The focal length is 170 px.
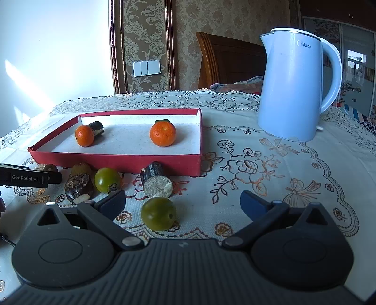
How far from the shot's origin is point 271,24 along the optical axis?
1.54 m

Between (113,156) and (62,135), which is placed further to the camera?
(62,135)

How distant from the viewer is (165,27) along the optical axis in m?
0.91

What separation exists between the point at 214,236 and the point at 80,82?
102.6 cm

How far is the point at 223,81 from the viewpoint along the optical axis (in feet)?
4.06

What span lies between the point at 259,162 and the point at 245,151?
3.6 cm

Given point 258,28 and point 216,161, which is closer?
point 216,161

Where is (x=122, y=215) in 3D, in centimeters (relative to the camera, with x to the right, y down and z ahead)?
(-6.6, 7.4, 17.6)

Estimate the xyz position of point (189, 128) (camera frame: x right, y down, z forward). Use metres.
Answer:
(0.015, -0.041, 0.357)

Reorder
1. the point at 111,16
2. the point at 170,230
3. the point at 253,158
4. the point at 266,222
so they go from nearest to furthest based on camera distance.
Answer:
the point at 266,222
the point at 170,230
the point at 253,158
the point at 111,16

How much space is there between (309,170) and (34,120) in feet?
2.88

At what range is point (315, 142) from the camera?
0.981ft

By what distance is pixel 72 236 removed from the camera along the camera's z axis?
0.169 ft

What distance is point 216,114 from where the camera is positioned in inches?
17.03

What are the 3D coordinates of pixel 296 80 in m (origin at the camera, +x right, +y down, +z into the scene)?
(0.218, -0.130, 0.268)

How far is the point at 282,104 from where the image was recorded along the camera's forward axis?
30.2 centimetres

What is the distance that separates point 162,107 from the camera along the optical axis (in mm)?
506

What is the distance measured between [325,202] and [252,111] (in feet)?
1.18

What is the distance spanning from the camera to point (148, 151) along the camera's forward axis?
0.943 ft

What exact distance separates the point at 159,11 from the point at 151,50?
279 mm

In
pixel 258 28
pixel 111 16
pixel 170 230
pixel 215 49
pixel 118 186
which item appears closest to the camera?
pixel 170 230

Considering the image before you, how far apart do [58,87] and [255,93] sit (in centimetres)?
120.6

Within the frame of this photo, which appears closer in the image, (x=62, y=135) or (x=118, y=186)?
(x=118, y=186)
